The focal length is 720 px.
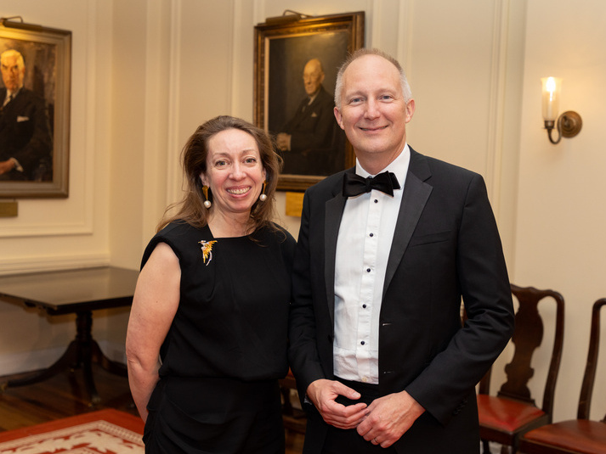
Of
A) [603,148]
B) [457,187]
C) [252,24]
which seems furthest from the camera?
[252,24]

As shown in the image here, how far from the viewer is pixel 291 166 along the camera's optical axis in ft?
17.0

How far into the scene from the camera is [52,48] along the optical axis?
6.07 m

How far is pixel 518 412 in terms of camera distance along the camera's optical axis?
3650 millimetres

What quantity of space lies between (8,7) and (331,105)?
2.88 meters

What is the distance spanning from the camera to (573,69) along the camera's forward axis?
378 cm

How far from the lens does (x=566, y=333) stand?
3.91 meters

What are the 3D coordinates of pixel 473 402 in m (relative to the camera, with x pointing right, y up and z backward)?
(0.50, -0.52, -2.10)

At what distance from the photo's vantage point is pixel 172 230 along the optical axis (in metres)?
2.29

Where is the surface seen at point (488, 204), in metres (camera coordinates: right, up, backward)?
(0.53, 0.07, -2.03)

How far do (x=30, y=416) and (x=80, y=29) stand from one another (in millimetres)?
3274

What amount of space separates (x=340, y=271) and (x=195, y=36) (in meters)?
4.22

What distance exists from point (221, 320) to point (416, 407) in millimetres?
667

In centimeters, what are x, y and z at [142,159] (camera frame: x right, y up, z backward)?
(-138, 59, -620)

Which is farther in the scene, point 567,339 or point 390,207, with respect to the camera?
point 567,339

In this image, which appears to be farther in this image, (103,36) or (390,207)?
(103,36)

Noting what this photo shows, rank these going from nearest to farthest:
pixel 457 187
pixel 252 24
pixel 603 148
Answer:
pixel 457 187
pixel 603 148
pixel 252 24

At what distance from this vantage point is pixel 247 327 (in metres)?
2.26

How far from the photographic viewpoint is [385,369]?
1996 millimetres

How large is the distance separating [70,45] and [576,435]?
5.02 metres

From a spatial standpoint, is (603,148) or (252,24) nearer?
(603,148)

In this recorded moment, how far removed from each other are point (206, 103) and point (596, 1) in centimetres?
313

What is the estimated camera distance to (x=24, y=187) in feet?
19.7
